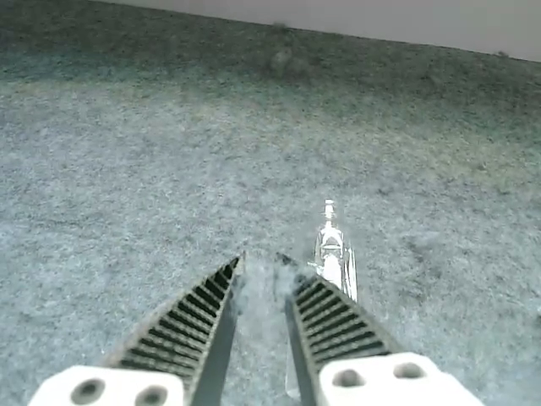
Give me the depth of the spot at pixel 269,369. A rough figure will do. 20 cm or so.
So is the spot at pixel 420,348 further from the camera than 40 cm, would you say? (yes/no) No
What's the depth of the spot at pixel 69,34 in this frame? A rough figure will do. Around 39 cm.
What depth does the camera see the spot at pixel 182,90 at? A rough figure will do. The camera is 34 cm from the spot at pixel 182,90.
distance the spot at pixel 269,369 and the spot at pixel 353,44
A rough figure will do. roughly 35 cm
